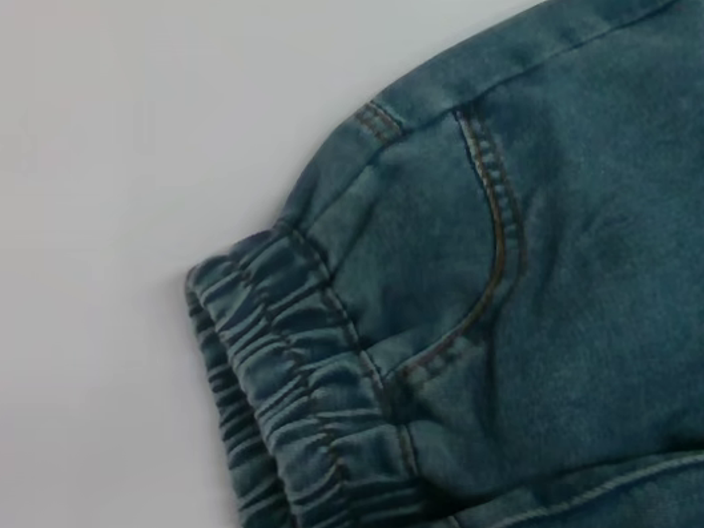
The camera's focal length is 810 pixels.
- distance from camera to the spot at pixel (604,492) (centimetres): 24.9
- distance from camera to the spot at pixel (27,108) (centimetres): 32.4
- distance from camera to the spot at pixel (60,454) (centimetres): 27.7
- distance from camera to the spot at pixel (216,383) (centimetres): 28.1
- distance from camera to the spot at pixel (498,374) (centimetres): 27.0
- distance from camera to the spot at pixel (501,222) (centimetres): 28.9
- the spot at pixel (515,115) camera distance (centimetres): 29.9
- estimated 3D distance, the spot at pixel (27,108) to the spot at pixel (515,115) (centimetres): 19.1
